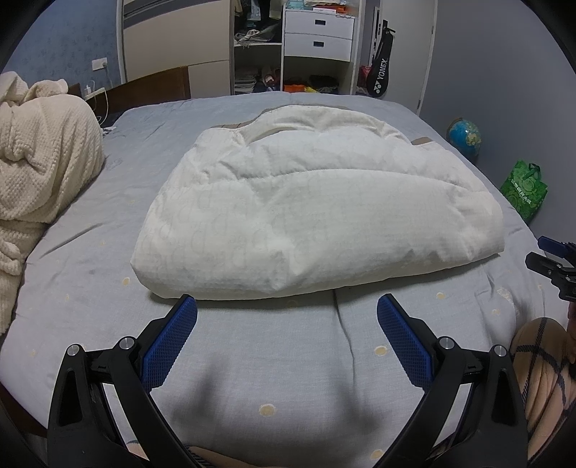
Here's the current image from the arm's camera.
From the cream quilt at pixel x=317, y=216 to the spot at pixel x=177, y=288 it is 14 centimetres.
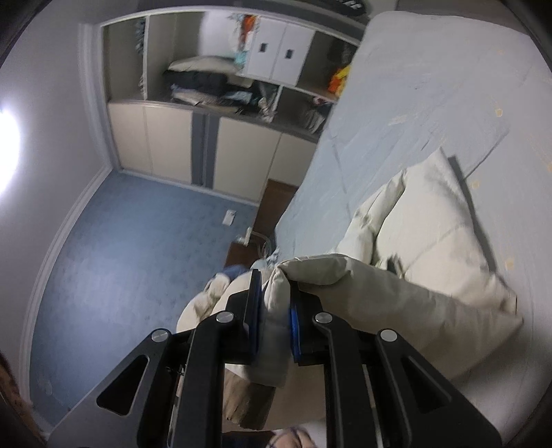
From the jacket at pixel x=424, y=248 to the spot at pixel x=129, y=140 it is 247 centimetres.
